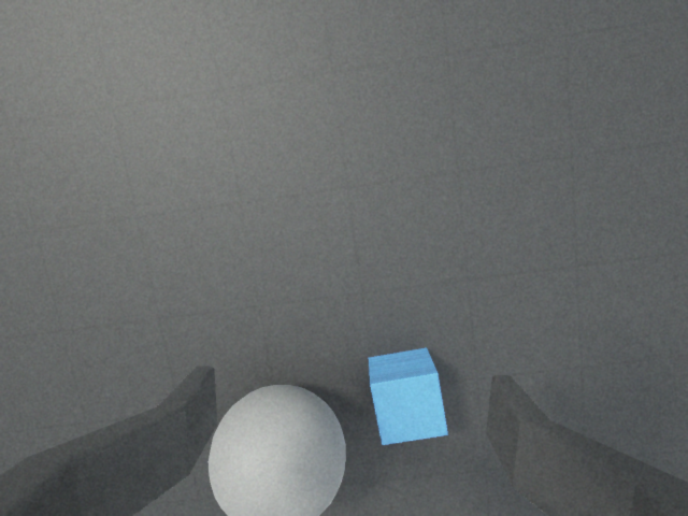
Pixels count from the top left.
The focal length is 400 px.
1. I'd like the distance from the camera to the ball near (x=277, y=455). Use meters. Just the number.
0.172
2. How far from the camera would you say pixel (x=428, y=303) is? Use meters. Just the number.
0.221
3. Tell me how far into the scene the cube near (x=406, y=397) sits, measured from the camera. Use meters. Just the number.
0.195
